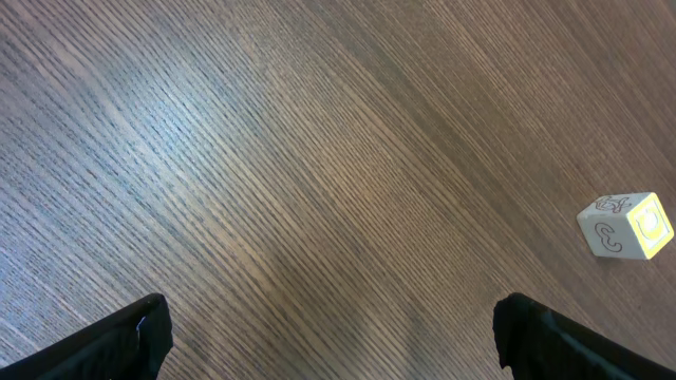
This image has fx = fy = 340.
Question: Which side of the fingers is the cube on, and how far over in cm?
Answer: right by 16.4 centimetres

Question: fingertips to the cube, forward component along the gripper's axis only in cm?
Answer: roughly 9.7 centimetres

